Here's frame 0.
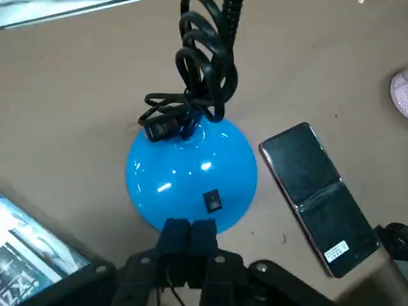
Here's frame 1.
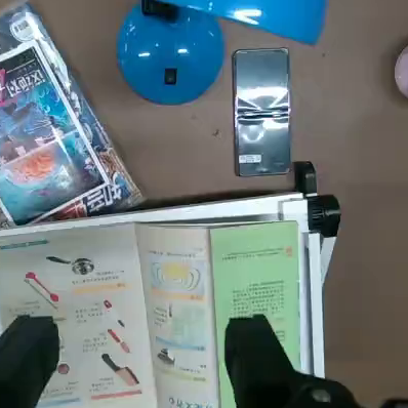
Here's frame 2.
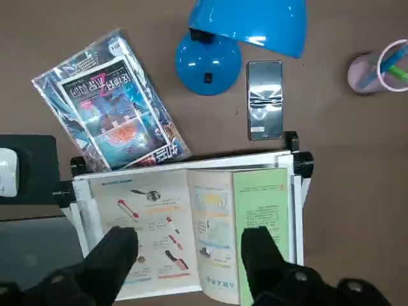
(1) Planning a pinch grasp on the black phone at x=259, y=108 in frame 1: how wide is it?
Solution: 0.076 m.
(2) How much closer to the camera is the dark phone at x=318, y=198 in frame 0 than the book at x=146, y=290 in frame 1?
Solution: 0.161 m.
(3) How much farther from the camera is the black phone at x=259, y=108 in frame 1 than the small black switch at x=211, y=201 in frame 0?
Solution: 0.305 m.
